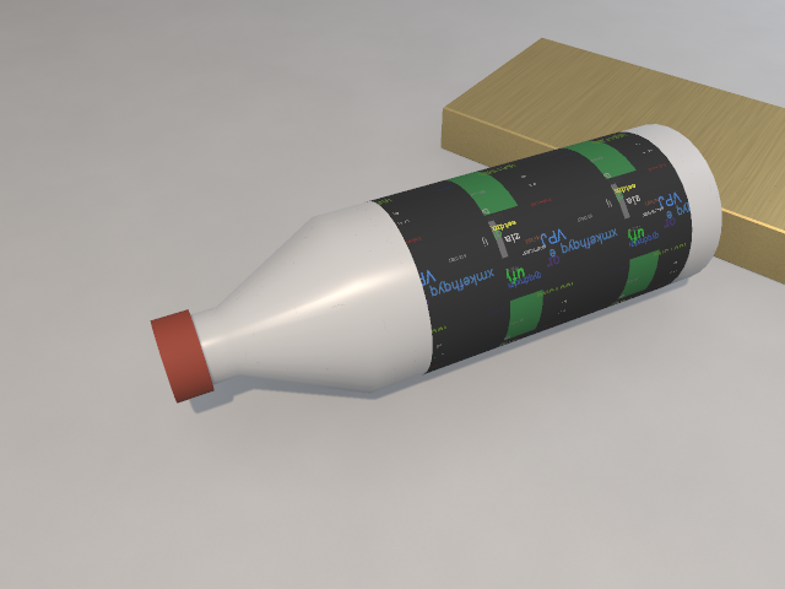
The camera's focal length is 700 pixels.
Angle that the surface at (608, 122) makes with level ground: 0 degrees
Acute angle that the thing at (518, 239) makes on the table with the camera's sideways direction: 25 degrees
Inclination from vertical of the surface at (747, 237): 0 degrees
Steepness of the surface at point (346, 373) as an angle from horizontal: 85 degrees
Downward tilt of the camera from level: 44 degrees
